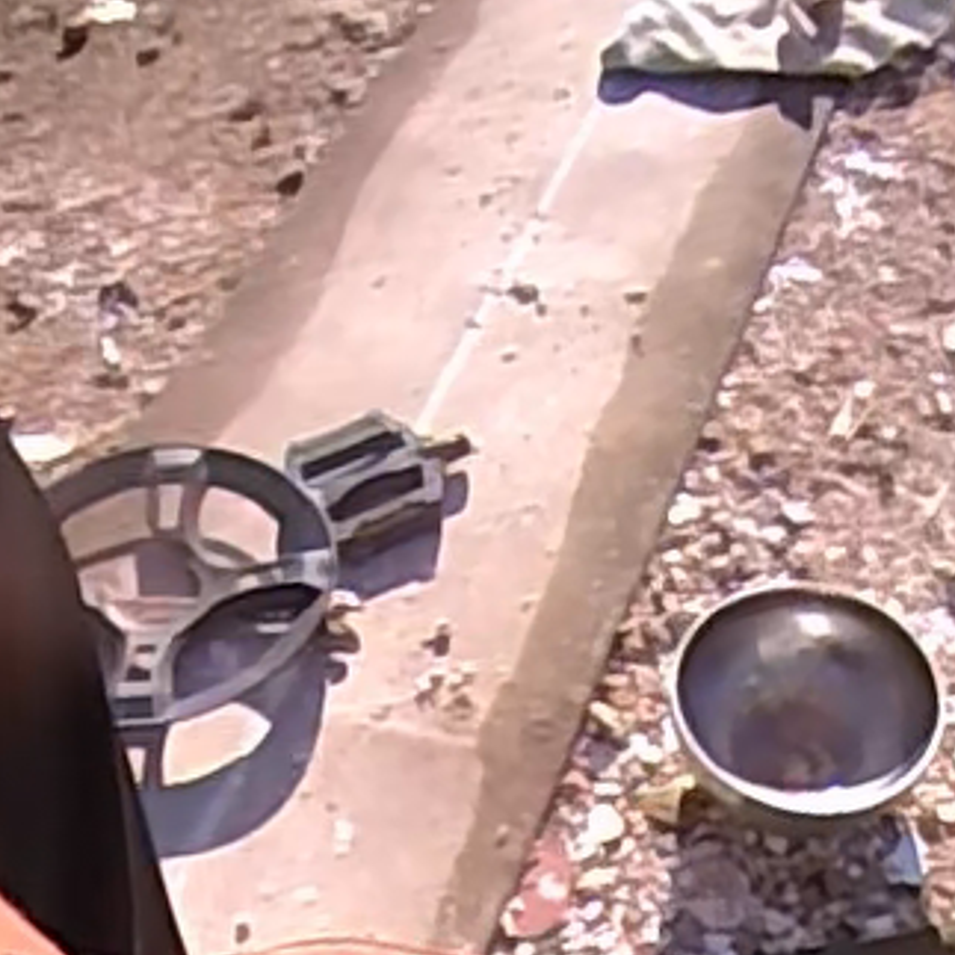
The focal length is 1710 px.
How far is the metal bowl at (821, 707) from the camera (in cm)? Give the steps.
Opposite edges: (667, 706), (942, 706)
True size: about 13.3 cm
Size in the image = 942 - 667 = 275 px
Distance = focal length * true size / size in the image = 1710 * 13.3 / 275 = 82.7 cm
